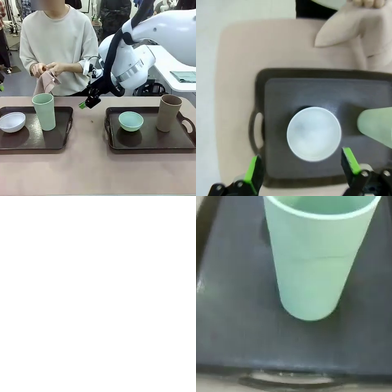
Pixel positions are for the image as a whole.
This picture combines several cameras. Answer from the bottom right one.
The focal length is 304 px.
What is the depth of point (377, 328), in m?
0.327
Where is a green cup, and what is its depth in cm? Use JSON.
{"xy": [321, 228], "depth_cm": 19.1}
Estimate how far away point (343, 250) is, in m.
0.217
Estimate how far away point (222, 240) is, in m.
0.363
